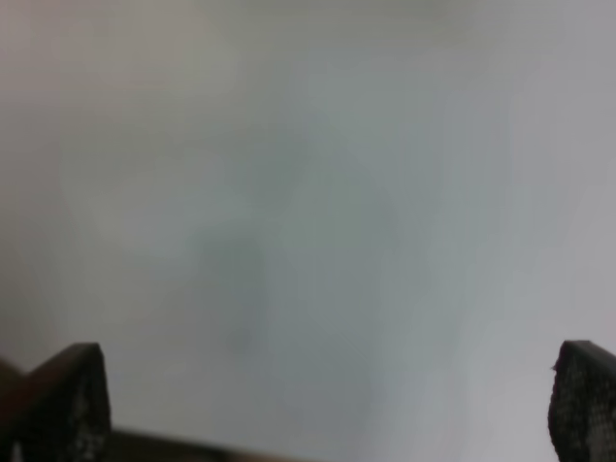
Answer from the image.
The straight-line distance between the surface at 272,313 and the surface at 28,201 is 14 cm.
From the lens, the surface at 262,57 is about 32 cm away.
The surface at 123,342 is at a depth of 31 cm.
